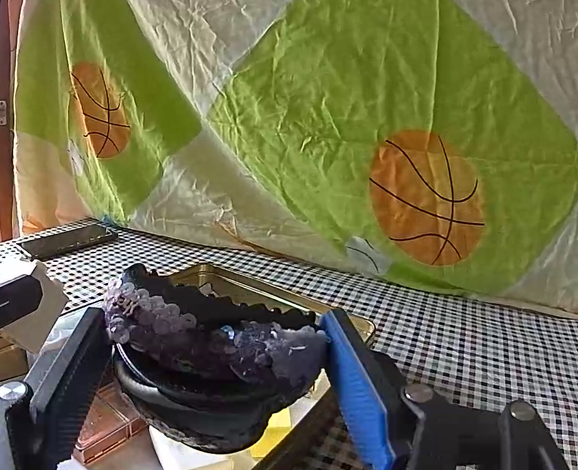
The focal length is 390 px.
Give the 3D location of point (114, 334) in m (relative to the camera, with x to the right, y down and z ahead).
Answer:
(-0.048, 0.029, 0.098)

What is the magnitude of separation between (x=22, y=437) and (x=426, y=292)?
20.31 inches

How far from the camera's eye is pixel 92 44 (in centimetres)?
51.9

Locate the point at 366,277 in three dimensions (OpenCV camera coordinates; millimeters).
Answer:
(110, 59, 535)

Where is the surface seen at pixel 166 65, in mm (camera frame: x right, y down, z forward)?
(-178, -258, 521)

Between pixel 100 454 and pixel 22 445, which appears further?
pixel 100 454

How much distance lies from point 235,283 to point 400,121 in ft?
0.871

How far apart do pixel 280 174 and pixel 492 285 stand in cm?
32.1

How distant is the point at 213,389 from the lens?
0.322ft

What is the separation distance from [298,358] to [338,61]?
1.348ft

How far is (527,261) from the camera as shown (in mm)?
423

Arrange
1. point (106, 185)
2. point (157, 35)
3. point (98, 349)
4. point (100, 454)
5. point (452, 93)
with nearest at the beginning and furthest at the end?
1. point (98, 349)
2. point (100, 454)
3. point (452, 93)
4. point (157, 35)
5. point (106, 185)

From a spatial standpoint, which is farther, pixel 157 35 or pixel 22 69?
pixel 22 69

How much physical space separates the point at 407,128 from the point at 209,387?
0.406 metres

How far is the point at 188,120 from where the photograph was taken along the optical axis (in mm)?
536

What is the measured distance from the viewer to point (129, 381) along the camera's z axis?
0.098m

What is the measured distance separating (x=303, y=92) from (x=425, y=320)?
1.020 feet

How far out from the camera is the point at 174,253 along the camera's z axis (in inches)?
21.85

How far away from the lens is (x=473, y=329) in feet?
1.349

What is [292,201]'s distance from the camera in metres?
0.518

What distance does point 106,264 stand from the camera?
0.482m

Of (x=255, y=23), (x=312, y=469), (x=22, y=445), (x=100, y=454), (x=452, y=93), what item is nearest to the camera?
(x=22, y=445)

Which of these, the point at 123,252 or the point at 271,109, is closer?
the point at 271,109
